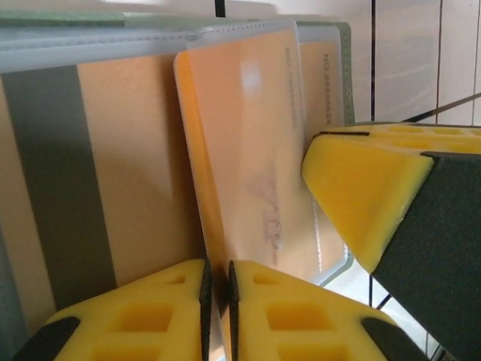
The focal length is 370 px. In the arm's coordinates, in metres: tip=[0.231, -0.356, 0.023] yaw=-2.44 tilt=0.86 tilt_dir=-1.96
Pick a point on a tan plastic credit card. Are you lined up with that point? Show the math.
Tan plastic credit card: at (246, 158)
Where the gripper would land, going straight down: (220, 275)
Offset right in the picture ~ 0.011 m
Offset up in the picture ~ 0.029 m
Picture right, in the arm's axes = (cos(yaw), sin(yaw)) = (cos(-2.44), sin(-2.44)) = (-0.764, -0.645)
Picture up, in the arm's axes = (-sin(yaw), cos(yaw)) = (0.645, -0.764)
Move = offset right * picture right + offset up * picture up = 0.011 * (-0.764, -0.645) + 0.029 * (0.645, -0.764) = (0.010, -0.029) m
Target = tip + move = (0.231, -0.356) + (0.010, -0.029) = (0.241, -0.385) m
Distance to move = sqrt(0.010**2 + (-0.029)**2) = 0.031 m
Lined up (within 0.02 m)? 0.031 >= 0.02, so no
